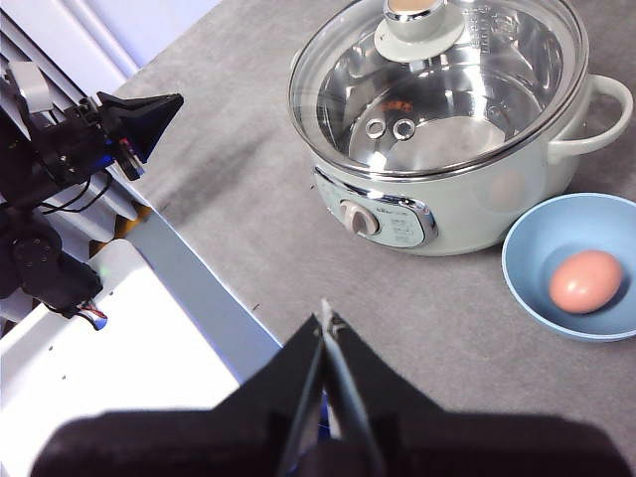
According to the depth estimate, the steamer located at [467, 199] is 336 mm from the camera.
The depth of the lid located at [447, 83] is 455 mm.
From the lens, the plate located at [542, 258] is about 384 mm away.
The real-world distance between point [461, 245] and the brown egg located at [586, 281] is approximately 96 mm.
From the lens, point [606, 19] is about 516 mm away.
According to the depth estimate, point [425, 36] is 340 mm from the camera.
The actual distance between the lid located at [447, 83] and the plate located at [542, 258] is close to 197 mm.
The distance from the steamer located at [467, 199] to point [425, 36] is 127 mm.
